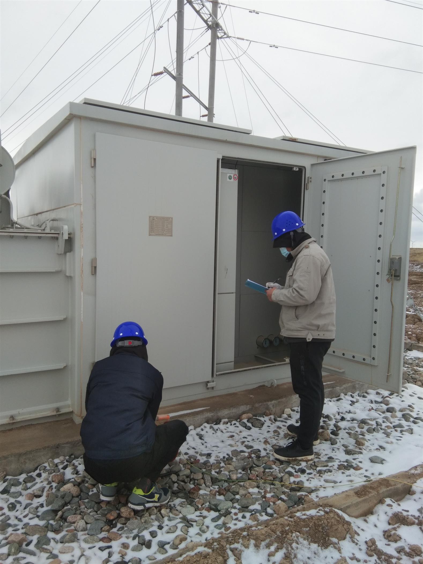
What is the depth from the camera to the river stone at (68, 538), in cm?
235.4
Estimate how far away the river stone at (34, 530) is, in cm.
241.2
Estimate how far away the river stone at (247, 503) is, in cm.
272.5
